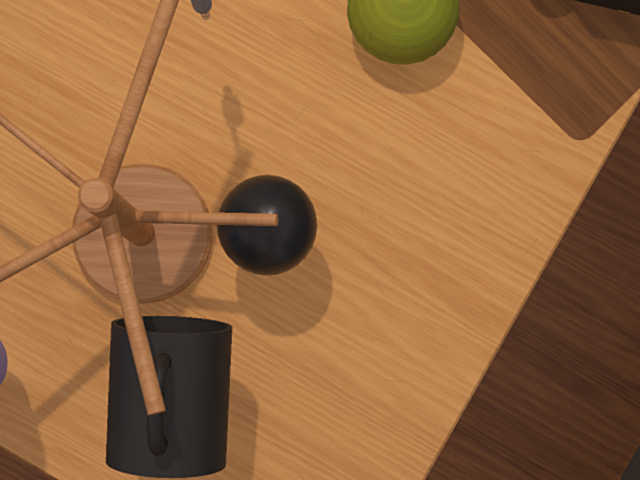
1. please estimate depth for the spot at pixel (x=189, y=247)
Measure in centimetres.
104.0 cm
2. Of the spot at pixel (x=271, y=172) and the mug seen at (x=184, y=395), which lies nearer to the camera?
the mug seen at (x=184, y=395)
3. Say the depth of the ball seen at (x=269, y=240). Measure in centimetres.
93.7 cm
